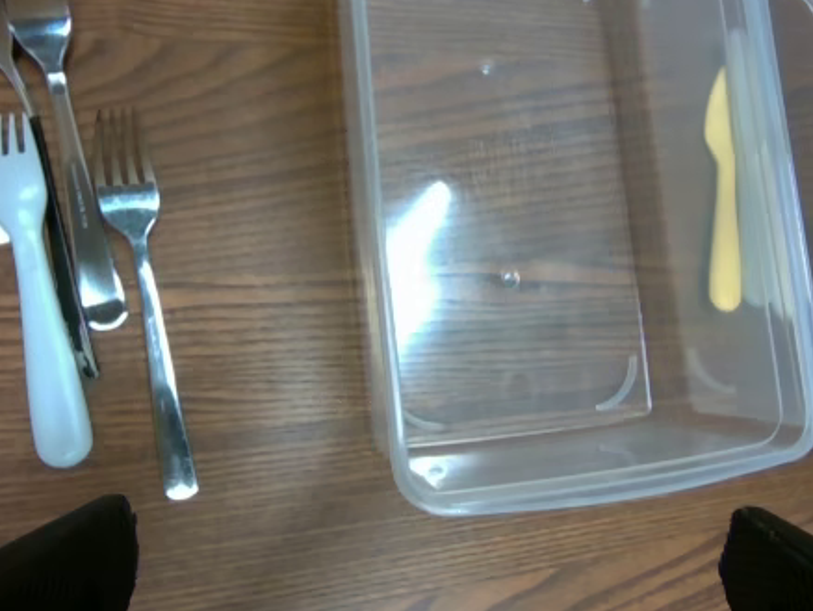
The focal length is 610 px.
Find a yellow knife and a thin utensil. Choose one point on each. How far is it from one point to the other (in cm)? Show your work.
Yellow knife: at (724, 285), depth ~ 36.5 cm
Thin utensil: at (12, 182), depth ~ 25.8 cm
Difference in the image plane ~ 36.1 cm
Depth difference = 36.5 - 25.8 = 10.7 cm
Straight-line distance = sqrt(difference in the image plane**2 + depth difference**2) = sqrt(36.1**2 + 10.7**2) = 37.7 cm
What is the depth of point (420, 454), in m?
0.302
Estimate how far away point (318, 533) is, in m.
0.284
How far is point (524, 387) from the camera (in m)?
0.322
